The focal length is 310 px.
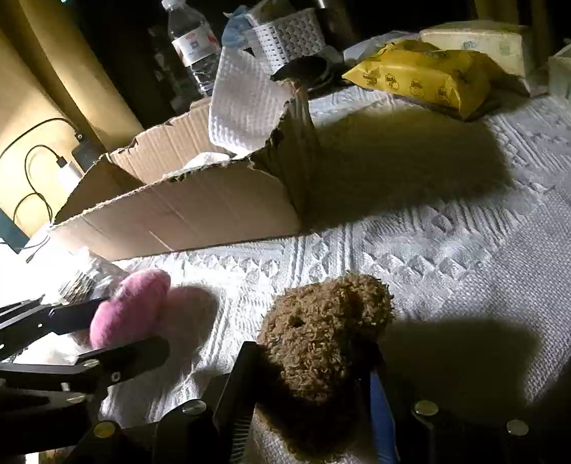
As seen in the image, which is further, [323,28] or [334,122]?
[323,28]

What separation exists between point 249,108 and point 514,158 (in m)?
0.20

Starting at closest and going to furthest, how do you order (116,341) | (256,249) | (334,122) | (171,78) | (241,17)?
(116,341) < (256,249) < (334,122) < (241,17) < (171,78)

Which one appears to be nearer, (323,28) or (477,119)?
(477,119)

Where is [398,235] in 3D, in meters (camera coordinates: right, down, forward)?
(0.064, 0.001, 0.171)

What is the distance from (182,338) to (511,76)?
14.75 inches

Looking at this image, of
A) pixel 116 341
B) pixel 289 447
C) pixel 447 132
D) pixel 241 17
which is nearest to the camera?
pixel 289 447

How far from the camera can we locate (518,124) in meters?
0.20

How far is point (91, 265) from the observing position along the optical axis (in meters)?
0.21

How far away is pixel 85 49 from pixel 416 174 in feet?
1.66

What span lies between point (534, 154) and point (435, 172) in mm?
87

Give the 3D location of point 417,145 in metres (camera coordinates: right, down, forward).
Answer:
(0.104, -0.072, 0.228)

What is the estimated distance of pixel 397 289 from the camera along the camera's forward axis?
0.15 meters

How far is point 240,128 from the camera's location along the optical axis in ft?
0.69

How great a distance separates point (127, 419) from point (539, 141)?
355mm

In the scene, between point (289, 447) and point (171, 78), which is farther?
point (171, 78)

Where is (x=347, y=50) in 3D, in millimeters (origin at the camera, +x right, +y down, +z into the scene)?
(89, -285, 421)

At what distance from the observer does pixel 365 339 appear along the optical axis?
0.10m

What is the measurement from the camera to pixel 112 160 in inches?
13.07

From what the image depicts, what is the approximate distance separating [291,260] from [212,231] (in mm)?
60

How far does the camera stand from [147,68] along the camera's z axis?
48.9 cm

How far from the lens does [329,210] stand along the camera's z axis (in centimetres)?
20.8

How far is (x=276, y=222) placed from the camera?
0.19m
